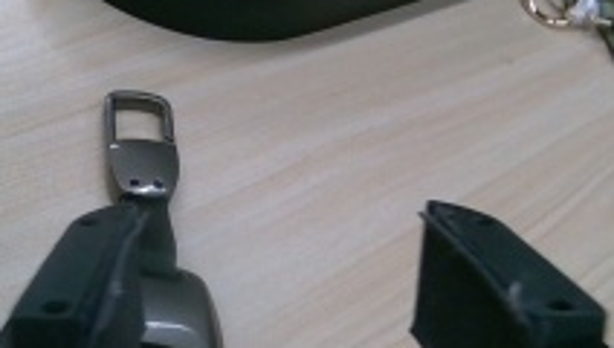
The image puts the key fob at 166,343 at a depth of 0.135 metres.
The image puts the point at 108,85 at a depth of 0.197 metres.
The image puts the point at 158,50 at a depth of 0.215 metres.
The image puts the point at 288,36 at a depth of 0.244 metres.
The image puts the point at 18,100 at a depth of 0.180 metres.
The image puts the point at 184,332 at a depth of 0.138 metres.
